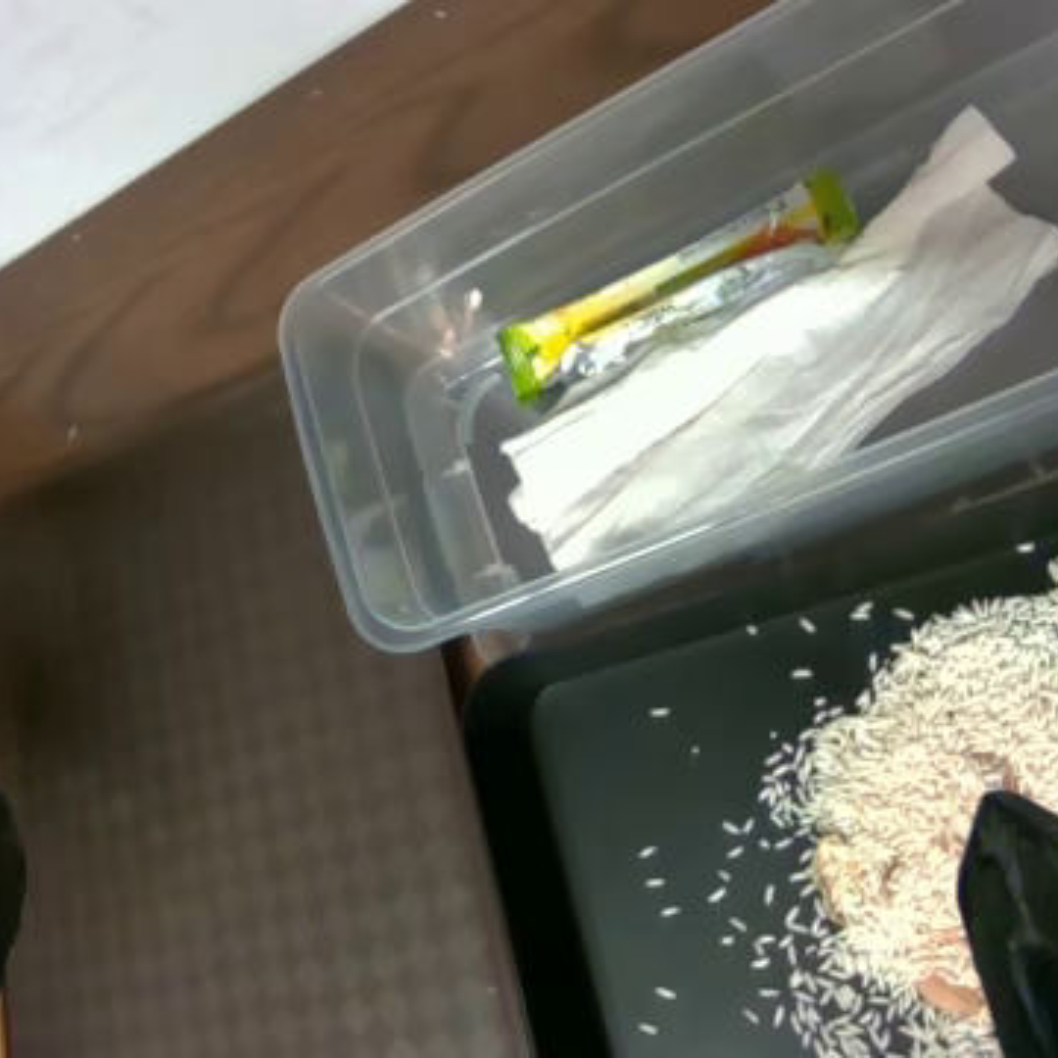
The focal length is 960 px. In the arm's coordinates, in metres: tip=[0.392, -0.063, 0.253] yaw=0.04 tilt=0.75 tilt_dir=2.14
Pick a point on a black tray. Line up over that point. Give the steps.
Black tray: at (595, 783)
Where the gripper would land: (809, 768)
Offset right in the picture ≈ -0.076 m
Offset up in the picture ≈ -0.007 m
Picture right, in the arm's axes = (cos(yaw), sin(yaw)) = (cos(0.04), sin(0.04)) = (0.999, 0.040)
Picture up, in the arm's axes = (-sin(yaw), cos(yaw)) = (-0.040, 0.999)
Move = offset right * picture right + offset up * picture up = -0.076 * (0.999, 0.040) + (-0.007) * (-0.040, 0.999) = (-0.076, -0.010) m
Target = tip + move = (0.392, -0.063) + (-0.076, -0.010) = (0.316, -0.073) m
Distance to move = sqrt((-0.076)^2 + (-0.010)^2) = 0.077 m
Lined up to begin with (within 0.02 m)? 0.077 >= 0.02, so no
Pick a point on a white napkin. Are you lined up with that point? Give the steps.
White napkin: at (745, 407)
Where the gripper would land: (809, 768)
Offset right in the picture ≈ -0.013 m
Offset up in the picture ≈ 0.127 m
Picture right, in the arm's axes = (cos(yaw), sin(yaw)) = (cos(0.04), sin(0.04)) = (0.999, 0.040)
Picture up, in the arm's axes = (-sin(yaw), cos(yaw)) = (-0.040, 0.999)
Move = offset right * picture right + offset up * picture up = -0.013 * (0.999, 0.040) + 0.127 * (-0.040, 0.999) = (-0.018, 0.126) m
Target = tip + move = (0.392, -0.063) + (-0.018, 0.126) = (0.374, 0.063) m
Distance to move = sqrt((-0.018)^2 + 0.126^2) = 0.127 m
Lined up (within 0.02 m)? 0.127 >= 0.02, so no
